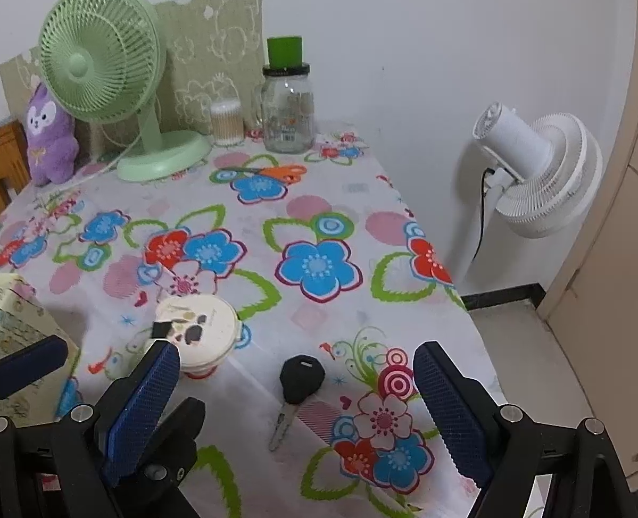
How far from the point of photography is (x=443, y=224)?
0.836 m

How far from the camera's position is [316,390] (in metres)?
0.216

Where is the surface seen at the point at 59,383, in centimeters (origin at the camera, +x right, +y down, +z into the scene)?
(-20.5, 10.2, 18.7)

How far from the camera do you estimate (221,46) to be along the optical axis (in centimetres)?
47.8

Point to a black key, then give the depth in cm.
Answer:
(299, 387), 21.5 cm

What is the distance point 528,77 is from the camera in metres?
0.569

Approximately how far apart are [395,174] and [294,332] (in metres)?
0.560

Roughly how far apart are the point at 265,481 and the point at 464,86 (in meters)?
0.743

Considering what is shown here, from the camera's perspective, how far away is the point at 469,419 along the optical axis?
7.4 cm

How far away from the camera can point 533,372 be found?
955mm

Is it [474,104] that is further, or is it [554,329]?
[554,329]

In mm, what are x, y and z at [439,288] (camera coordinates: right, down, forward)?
(112, 27, 289)

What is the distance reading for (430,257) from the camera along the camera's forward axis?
322 millimetres

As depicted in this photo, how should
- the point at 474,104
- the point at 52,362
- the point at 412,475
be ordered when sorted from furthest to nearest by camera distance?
the point at 474,104 → the point at 412,475 → the point at 52,362

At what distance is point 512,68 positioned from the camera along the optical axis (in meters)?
0.555

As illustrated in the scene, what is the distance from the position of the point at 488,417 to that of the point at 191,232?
34.2 cm

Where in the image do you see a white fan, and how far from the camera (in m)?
[538, 174], 0.514 m

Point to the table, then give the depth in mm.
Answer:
[315, 190], 411 mm

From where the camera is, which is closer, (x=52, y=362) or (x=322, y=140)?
(x=52, y=362)

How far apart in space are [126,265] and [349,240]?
0.238m
